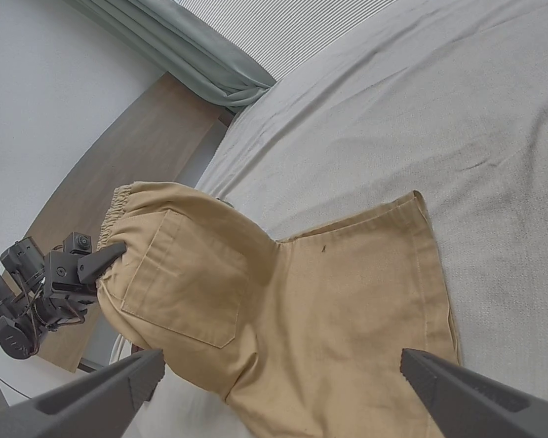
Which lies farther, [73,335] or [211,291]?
[73,335]

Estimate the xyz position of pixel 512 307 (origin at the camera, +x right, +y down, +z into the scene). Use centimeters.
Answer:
(17.0, 6.3, 13.4)

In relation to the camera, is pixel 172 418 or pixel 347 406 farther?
pixel 172 418

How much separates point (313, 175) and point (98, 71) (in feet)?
4.317

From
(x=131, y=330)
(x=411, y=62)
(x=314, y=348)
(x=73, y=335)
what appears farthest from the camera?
(x=73, y=335)

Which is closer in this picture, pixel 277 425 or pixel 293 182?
pixel 277 425

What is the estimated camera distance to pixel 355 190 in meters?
0.335

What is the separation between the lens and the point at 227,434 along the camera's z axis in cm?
25.4

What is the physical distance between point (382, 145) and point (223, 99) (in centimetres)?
116.6

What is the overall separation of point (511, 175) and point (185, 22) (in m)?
1.407

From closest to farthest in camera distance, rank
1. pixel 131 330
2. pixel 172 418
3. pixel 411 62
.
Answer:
1. pixel 131 330
2. pixel 172 418
3. pixel 411 62

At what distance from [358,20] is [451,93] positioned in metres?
1.006

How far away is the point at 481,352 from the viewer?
13.6 cm

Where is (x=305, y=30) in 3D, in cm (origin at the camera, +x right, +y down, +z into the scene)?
(14.5, -90.6, 106.1)

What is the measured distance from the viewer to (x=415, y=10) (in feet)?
1.803

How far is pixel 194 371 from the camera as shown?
0.249m

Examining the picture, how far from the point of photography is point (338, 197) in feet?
1.165

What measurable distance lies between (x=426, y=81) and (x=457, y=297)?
0.350 m

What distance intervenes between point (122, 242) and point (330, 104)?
52.0 cm

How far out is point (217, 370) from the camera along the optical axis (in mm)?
261

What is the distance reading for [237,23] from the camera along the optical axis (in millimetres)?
1097

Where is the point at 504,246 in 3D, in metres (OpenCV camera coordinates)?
(0.184, 0.021, 0.159)

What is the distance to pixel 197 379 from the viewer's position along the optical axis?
0.253m
